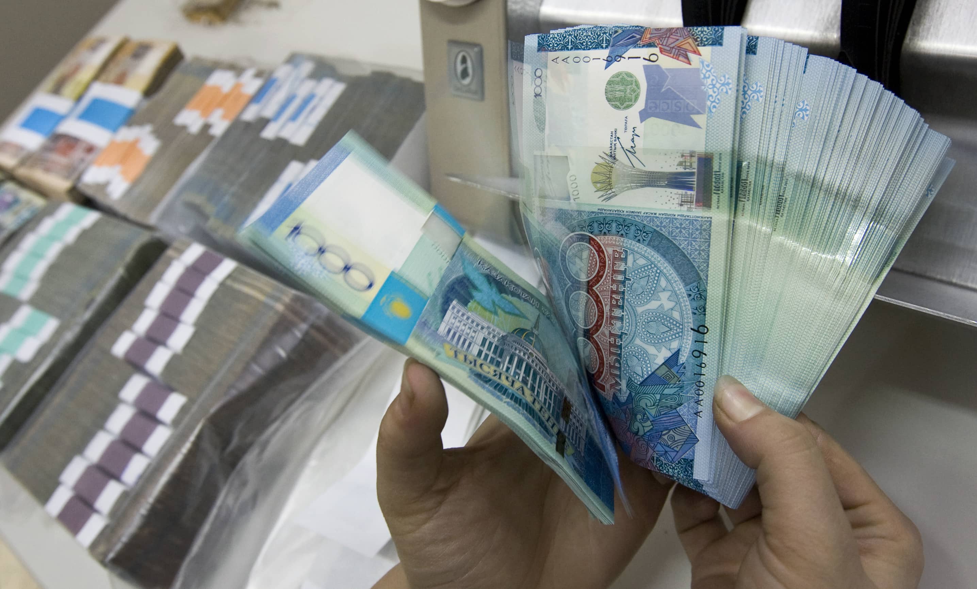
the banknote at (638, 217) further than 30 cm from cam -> no
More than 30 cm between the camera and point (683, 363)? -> no
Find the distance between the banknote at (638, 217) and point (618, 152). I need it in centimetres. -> Close to 1.9 cm.
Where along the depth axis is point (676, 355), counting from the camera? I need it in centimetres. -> I'd say 21.4 cm.
